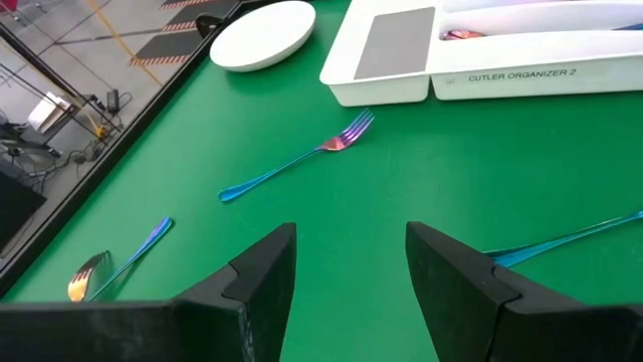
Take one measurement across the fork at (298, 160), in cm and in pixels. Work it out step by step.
Physical size ≈ 20.0 cm
Edges: (229, 201), (374, 117)
Apparent size = sqrt((374 - 229)^2 + (201 - 117)^2) = 168 px
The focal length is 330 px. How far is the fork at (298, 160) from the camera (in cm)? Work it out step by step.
Depth = focal length * physical size / apparent size = 330 * 20.0 / 168 = 39.3 cm
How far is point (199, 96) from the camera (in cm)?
56.4
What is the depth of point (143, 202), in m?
0.435
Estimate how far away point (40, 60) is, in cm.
288.8
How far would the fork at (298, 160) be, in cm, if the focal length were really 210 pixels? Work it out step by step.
Depth = focal length * physical size / apparent size = 210 * 20.0 / 168 = 25.0 cm
